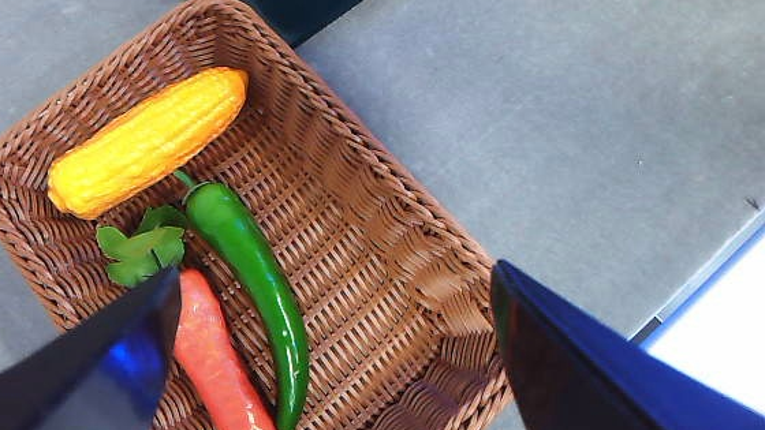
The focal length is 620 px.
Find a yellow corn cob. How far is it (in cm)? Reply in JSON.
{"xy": [148, 144], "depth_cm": 37.3}
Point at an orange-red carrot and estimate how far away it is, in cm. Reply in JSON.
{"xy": [220, 376], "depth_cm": 33.7}
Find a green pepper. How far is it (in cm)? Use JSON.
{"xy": [252, 275], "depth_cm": 35.6}
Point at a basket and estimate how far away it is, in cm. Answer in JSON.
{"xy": [357, 213], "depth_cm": 38.3}
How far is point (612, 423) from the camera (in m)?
0.080
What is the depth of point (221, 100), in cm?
38.9
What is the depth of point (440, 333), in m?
0.368
